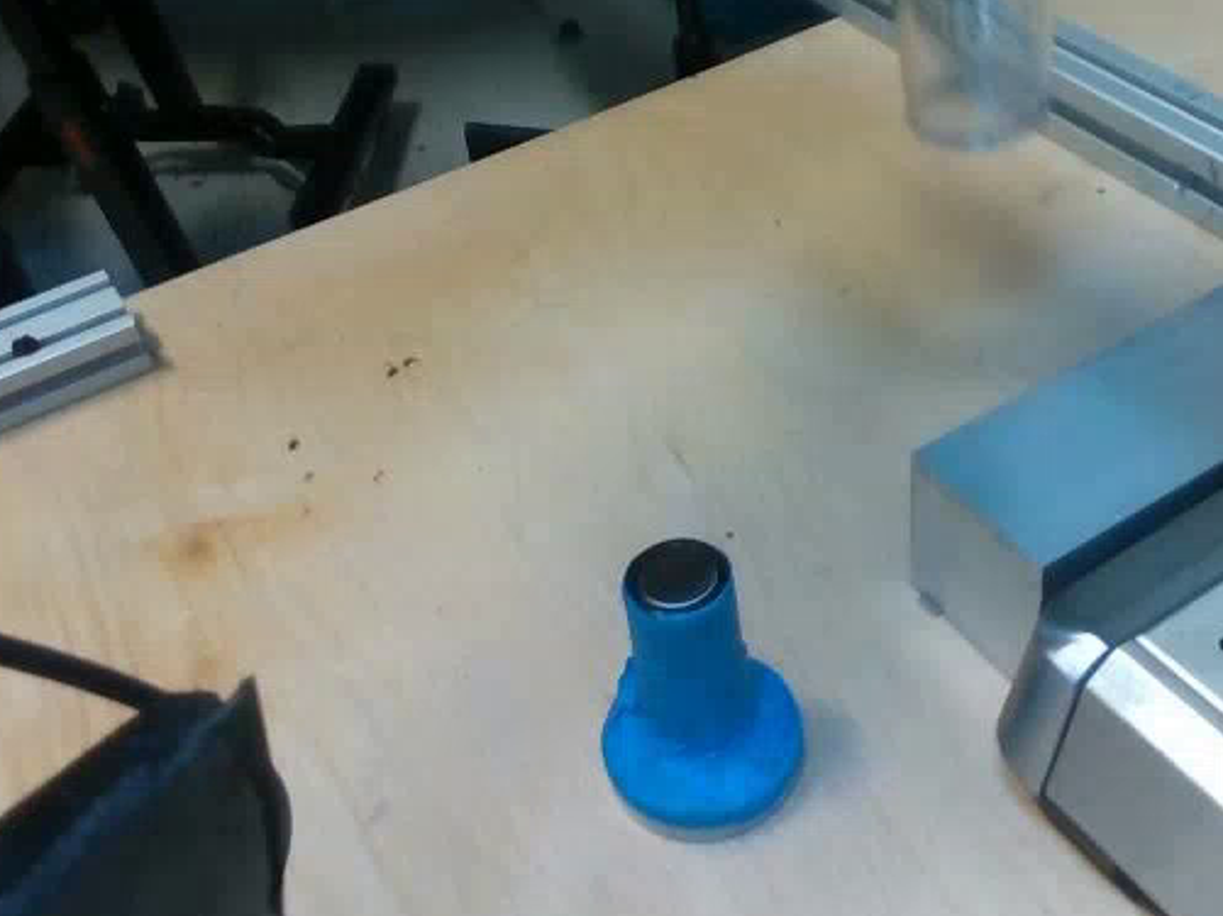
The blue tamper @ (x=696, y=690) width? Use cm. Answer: 4.3 centimeters
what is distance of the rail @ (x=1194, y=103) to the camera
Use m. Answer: Somewhere near 0.533 meters.
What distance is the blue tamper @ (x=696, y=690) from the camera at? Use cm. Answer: It's 34.6 centimeters away.
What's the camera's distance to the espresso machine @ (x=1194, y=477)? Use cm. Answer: Approximately 37.1 centimeters.
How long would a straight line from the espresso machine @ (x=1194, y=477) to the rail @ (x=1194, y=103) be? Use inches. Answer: ~8.4 inches
